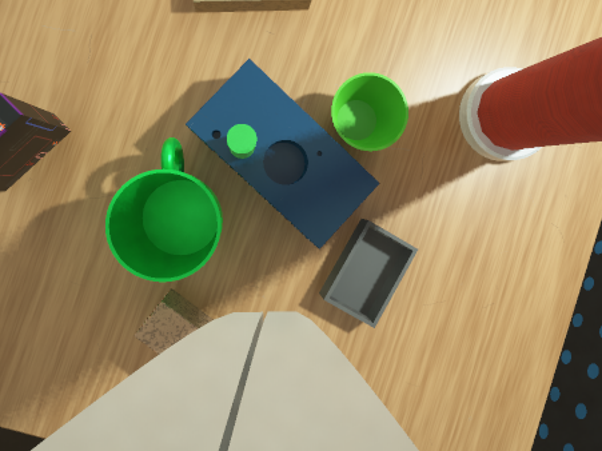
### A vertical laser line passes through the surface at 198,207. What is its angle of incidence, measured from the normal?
0 deg

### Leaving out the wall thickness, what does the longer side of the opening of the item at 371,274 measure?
7.5 centimetres

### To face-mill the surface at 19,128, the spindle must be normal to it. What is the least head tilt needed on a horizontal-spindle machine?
0 deg

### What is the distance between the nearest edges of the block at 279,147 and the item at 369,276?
2.2 centimetres

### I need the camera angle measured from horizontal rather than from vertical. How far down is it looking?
82 deg

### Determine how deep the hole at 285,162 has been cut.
2.3 centimetres

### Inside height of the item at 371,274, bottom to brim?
2.5 centimetres

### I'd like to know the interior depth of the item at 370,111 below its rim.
5.2 centimetres

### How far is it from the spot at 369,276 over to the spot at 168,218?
19.6 centimetres

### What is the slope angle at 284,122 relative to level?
0 deg

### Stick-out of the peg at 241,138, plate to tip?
5.6 centimetres

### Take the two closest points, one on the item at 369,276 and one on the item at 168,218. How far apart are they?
10.9 centimetres

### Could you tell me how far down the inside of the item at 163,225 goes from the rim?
9.8 centimetres

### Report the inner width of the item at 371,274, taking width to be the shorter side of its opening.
4.7 centimetres

